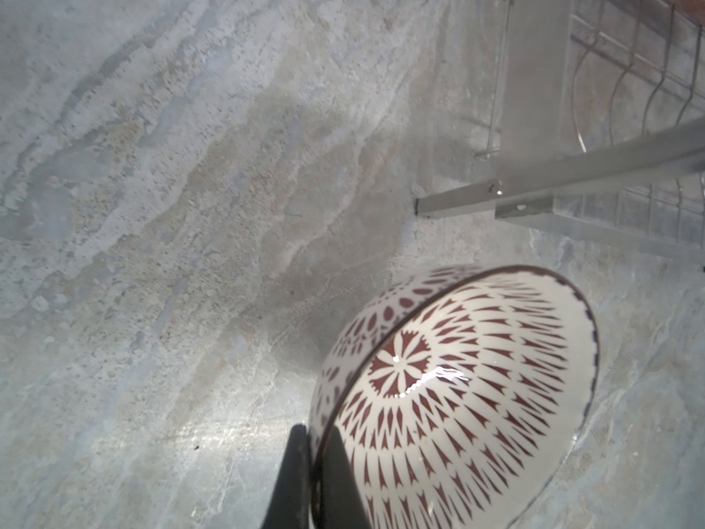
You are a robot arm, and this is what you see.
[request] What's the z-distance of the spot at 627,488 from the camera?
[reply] 32.3 cm
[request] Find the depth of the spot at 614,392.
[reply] 30.6 cm
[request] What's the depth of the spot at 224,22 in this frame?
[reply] 14.4 cm
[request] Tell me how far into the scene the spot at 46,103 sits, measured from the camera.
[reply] 11.3 cm
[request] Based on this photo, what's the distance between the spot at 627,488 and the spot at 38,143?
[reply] 52.4 cm
